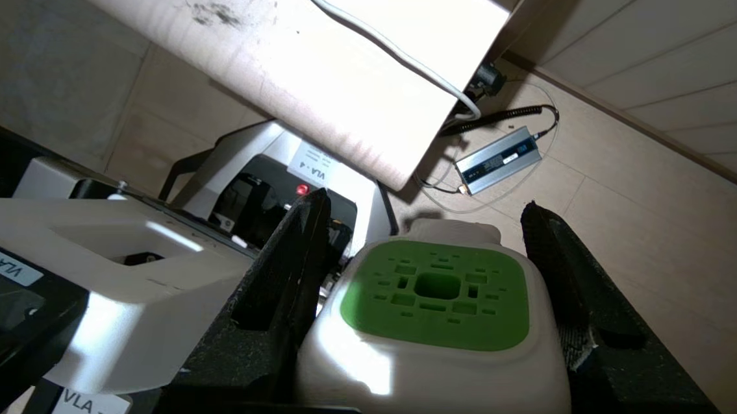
Starting from the bug plug-in, which way in the image do you go to reach the small silver box at column 497, row 159: up or down? -> up
Is the small silver box at column 497, row 159 too wide for the jaws at an opening of 7 inches? -> no
Does moving the small silver box at column 497, row 159 to where the bug plug-in is mean moving it farther from the camera or closer to the camera? -> closer
